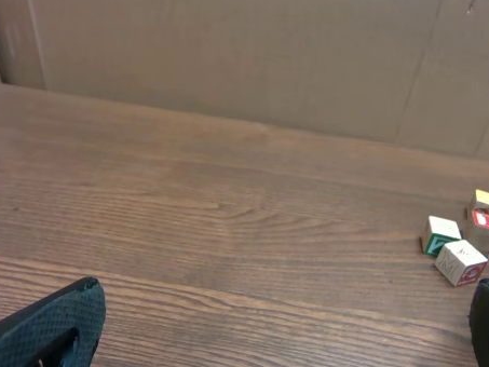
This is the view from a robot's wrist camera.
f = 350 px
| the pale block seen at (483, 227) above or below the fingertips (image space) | Above. |
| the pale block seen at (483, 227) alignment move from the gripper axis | 221 mm to the right and 149 mm down. |
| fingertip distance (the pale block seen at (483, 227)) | 364 mm. |
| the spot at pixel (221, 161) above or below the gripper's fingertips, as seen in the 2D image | Above. |
